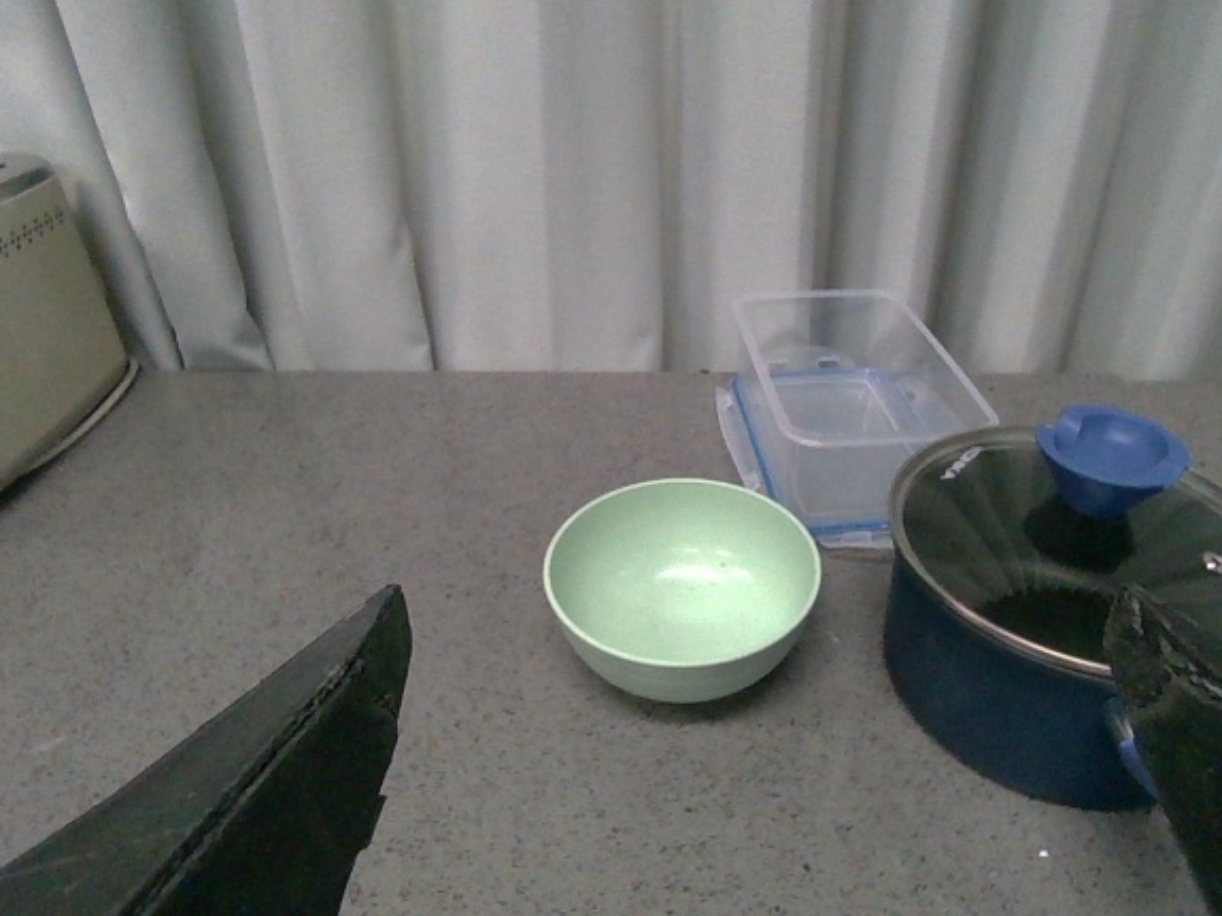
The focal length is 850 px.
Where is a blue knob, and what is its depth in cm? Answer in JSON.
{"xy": [1114, 458], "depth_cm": 32.5}
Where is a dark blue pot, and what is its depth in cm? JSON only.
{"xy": [991, 691], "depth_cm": 33.7}
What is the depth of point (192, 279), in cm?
64.5
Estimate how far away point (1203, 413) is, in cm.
64.6
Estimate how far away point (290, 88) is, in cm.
57.2
